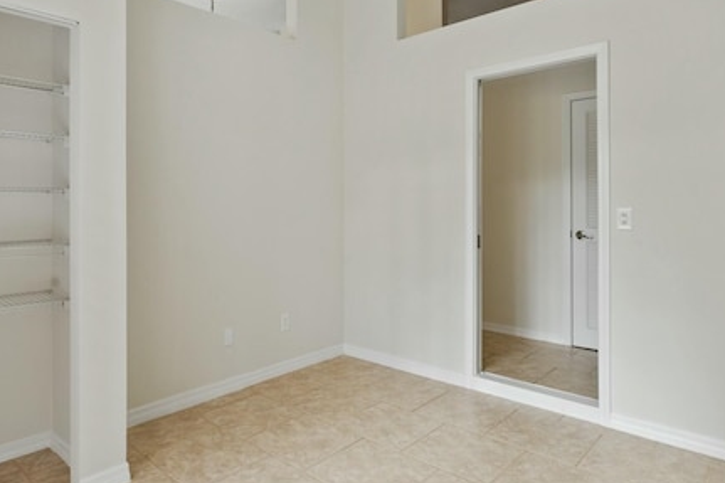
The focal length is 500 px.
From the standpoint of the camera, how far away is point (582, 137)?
4.47 metres

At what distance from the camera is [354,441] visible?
2.84 meters

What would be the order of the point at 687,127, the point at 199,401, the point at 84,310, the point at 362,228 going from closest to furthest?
the point at 84,310
the point at 687,127
the point at 199,401
the point at 362,228

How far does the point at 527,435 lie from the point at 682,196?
1.55 m

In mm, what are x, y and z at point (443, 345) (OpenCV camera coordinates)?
(578, 754, 3776)

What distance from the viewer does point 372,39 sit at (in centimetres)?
397

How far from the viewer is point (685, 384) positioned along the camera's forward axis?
9.34ft

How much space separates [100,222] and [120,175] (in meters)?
0.24

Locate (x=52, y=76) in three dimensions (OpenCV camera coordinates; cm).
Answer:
(-170, -90, 253)

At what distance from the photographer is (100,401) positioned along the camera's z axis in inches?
89.9

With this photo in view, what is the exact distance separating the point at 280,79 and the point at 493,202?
2529 millimetres

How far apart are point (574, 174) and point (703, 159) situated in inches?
72.9

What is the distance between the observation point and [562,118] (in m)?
4.55

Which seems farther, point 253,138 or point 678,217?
point 253,138

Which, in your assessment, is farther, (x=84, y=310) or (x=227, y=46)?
(x=227, y=46)

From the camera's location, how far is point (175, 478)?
242 centimetres

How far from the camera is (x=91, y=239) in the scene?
220 centimetres

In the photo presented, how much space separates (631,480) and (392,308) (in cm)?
191

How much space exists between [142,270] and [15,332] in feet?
2.36

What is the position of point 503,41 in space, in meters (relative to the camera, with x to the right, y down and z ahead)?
(0.93, -1.34, 3.30)

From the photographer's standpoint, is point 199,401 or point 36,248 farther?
point 199,401

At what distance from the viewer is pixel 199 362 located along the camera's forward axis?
10.8 ft

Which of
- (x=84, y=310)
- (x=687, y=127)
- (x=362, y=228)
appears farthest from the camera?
(x=362, y=228)
